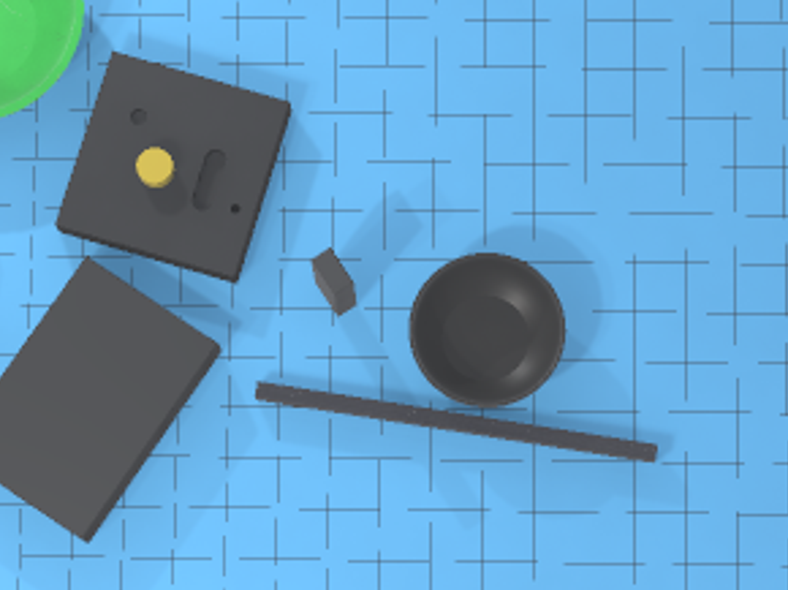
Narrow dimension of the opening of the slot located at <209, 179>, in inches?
0.5

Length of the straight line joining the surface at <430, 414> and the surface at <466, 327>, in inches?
2.1

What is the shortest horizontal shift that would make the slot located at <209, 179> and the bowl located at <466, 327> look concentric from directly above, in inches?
6.7

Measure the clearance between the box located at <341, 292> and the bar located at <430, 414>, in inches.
1.7

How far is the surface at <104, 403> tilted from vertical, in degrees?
90

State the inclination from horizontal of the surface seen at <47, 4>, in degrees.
36

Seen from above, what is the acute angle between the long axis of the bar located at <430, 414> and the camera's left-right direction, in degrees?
9

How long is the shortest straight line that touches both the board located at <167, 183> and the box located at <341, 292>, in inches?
1.6

